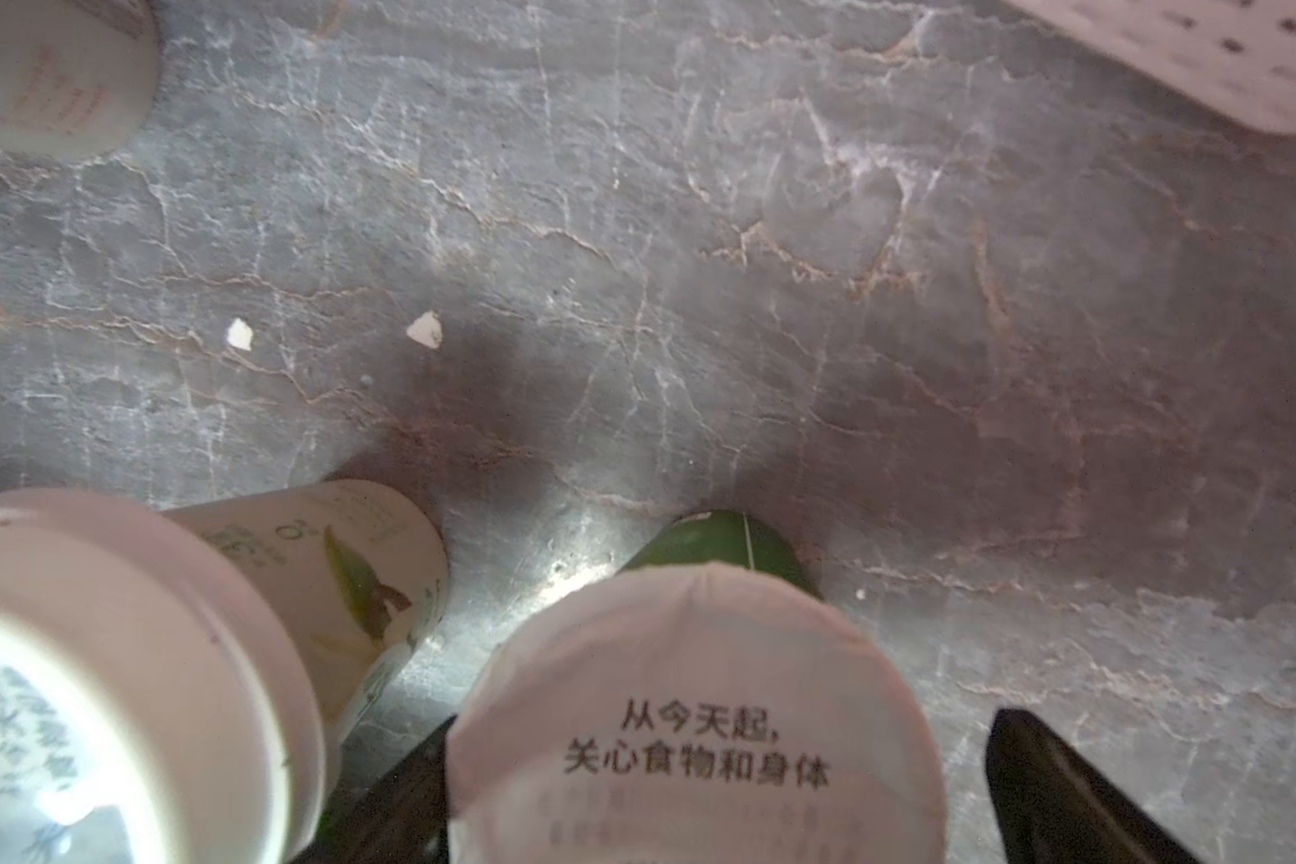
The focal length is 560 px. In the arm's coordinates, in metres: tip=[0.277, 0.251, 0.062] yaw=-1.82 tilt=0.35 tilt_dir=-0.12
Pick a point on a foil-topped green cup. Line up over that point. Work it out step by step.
Foil-topped green cup: pixel (695, 769)
Spot straight below the gripper: (733, 749)
Offset right in the image ~ -0.005 m
Offset up in the image ~ 0.007 m (as if seen from straight overhead; perspective puts the point's pixel below the landing spot)
Image right, in the arm's axes = (cos(yaw), sin(yaw)) = (cos(-1.82), sin(-1.82)) = (-0.247, -0.969)
Image up, in the arm's axes = (-sin(yaw), cos(yaw)) = (0.969, -0.247)
Move = offset right * image right + offset up * image up = -0.005 * (-0.247, -0.969) + 0.007 * (0.969, -0.247) = (0.008, 0.003) m
Target = tip + move = (0.277, 0.251) + (0.008, 0.003) = (0.285, 0.254) m
Distance to move = sqrt(0.008**2 + 0.003**2) = 0.009 m
Already lined up (within 0.02 m)? 0.009 < 0.02, so yes
